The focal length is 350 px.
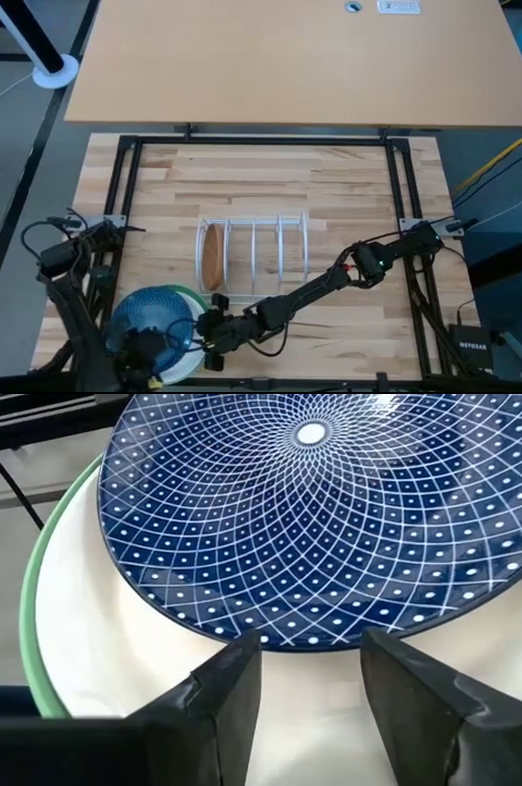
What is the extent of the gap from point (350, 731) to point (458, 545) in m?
0.081

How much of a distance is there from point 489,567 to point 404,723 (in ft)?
0.244

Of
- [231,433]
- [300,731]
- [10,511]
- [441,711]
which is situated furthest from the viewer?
[10,511]

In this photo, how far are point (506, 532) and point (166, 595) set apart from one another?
13.5cm

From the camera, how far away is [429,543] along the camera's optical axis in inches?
5.46

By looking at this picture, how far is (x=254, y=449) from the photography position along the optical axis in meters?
0.195

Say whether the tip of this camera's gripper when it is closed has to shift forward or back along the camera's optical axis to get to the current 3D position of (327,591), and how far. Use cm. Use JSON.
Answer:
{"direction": "forward", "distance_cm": 3.1}

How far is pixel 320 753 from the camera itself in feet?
0.364

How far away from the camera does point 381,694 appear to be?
0.089 meters

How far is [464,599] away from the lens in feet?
0.376

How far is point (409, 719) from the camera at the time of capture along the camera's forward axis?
0.074 metres

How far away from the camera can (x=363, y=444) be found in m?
0.178

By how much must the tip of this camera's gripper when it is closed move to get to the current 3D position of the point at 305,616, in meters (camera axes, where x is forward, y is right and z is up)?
(0.025, 0.002, 0.009)

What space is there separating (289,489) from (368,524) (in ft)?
0.154

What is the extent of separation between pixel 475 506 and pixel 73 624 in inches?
6.85

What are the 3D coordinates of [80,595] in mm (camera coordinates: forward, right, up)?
(161, -81, -3)

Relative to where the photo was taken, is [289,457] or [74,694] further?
[289,457]

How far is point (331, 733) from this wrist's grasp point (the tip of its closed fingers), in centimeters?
3.1

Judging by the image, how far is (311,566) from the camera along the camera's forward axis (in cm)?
15.0

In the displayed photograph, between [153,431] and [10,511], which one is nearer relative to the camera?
[153,431]

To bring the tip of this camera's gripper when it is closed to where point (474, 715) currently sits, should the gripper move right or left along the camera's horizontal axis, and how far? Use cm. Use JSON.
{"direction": "right", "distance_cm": 2.0}

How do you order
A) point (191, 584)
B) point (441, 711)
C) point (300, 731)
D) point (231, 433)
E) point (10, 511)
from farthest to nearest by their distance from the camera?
point (10, 511) → point (231, 433) → point (191, 584) → point (300, 731) → point (441, 711)

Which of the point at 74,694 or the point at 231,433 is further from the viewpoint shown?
the point at 231,433

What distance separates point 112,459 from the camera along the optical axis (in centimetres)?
18.9

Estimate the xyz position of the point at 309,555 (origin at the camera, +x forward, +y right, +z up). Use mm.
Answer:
(154, 21, 15)

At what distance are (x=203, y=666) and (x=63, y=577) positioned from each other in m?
0.117

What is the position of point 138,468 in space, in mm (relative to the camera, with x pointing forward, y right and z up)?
(189, -65, 65)
